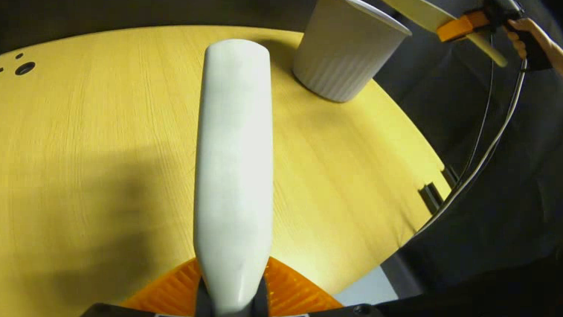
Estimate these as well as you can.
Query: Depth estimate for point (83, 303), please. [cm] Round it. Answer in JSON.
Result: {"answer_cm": 14}
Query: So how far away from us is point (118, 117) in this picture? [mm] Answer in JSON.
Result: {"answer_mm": 290}
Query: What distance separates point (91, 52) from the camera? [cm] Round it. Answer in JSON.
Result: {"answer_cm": 34}
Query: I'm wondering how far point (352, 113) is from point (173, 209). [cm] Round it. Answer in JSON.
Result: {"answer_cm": 44}
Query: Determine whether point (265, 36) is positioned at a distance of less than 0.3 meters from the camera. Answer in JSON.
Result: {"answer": false}
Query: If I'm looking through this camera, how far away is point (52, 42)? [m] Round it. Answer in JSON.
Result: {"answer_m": 0.31}
